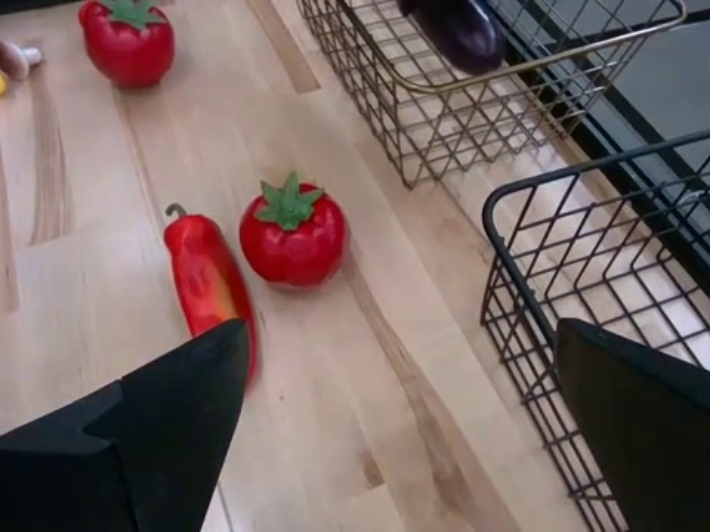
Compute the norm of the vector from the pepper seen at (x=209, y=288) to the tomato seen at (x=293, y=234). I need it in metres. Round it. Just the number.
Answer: 0.06
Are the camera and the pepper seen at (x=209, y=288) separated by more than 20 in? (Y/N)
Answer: N
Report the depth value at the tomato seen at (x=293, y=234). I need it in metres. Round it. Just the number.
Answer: 0.29
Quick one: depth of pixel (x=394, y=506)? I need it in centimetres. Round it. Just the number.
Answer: 27
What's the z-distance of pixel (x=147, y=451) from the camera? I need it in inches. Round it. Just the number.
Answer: 3
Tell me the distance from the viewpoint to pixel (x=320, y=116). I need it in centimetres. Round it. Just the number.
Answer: 42
